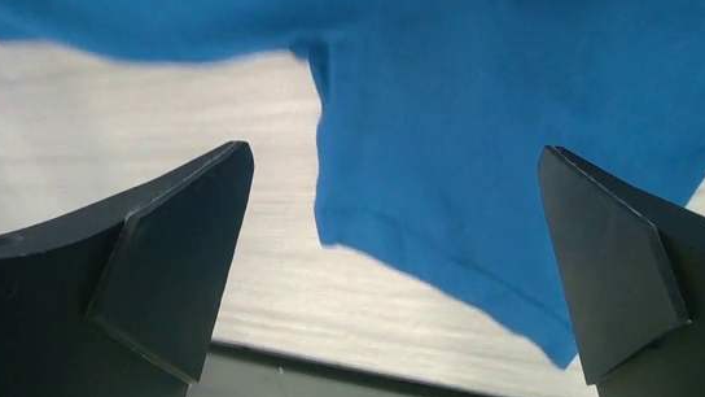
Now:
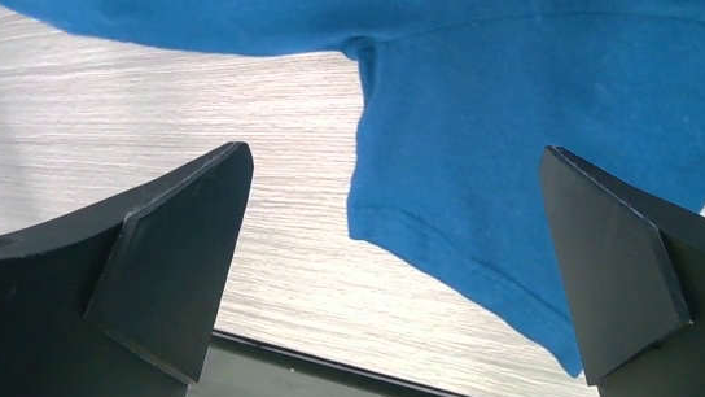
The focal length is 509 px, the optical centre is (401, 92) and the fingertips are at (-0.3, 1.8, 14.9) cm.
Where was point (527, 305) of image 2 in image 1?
[511, 300]
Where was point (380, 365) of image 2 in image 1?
[369, 361]
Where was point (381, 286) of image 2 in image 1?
[360, 287]
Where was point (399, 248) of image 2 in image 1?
[375, 250]
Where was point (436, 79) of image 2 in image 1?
[395, 78]
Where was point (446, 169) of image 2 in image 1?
[416, 170]
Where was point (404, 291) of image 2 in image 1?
[384, 291]
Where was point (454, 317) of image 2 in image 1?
[437, 314]
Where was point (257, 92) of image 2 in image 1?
[205, 100]
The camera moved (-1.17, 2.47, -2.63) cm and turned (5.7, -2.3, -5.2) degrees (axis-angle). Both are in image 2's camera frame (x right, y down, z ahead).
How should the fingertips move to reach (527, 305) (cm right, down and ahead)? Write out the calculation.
Same point in image 1: (511, 300)
Lens distortion: small
Corrected for the turn = (511, 300) rotated by (-5.7, 2.3, 5.2) degrees = (516, 375)
Disparity in y = 375 - 305 = 70 px
Pixels from centre = 375 - 92 = 283 px
Depth = (focal length * move down - pixels from centre * move ahead) / disparity = (509 * 2.47 - 283 * (-2.63)) / 70 = (1257.23 - (-744.29)) / 70 = 2001.52 / 70 = 28.6 cm
Right of the camera = (x - centre x) * depth / focal length = (527 - 401) * 28.6 / 509 = 7.1 cm
Down from the camera = (y - centre y) * depth / focal length = (305 - 92) * 28.6 / 509 = 12.0 cm
Offset = (right, down, depth) - fingertips = (7.1, 12.0, 28.6) - (-0.3, 1.8, 14.9) = (7.4, 10.2, 13.7) cm
Between the fingers? no
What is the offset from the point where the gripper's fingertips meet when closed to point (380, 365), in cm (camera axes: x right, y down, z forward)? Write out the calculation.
Same point in image 1: (369, 361)
Lens distortion: small
Corrected for the turn = (369, 361) rotated by (-5.7, 2.3, 5.2) degrees = (360, 425)
Disparity in y = 425 - 365 = 60 px
Pixels from centre = 425 - 92 = 333 px
Depth = (focal length * move down - pixels from centre * move ahead) / disparity = (509 * 2.47 - 333 * (-2.63)) / 60 = (1257.23 - (-875.79)) / 60 = 2133.02 / 60 = 35.6 cm
Right of the camera: about -1.5 cm
Down from the camera: about 19.2 cm
Offset = (right, down, depth) - fingertips = (-1.5, 19.2, 35.6) - (-0.3, 1.8, 14.9) = (-1.2, 17.4, 20.7) cm
Between the fingers? no
